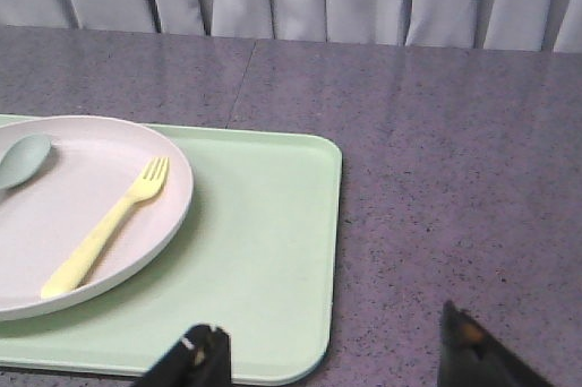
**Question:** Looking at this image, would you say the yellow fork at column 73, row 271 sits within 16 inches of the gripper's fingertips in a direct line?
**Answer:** Yes

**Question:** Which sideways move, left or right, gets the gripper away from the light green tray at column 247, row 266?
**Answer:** Right

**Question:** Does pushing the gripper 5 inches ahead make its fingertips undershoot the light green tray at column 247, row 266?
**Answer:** Yes

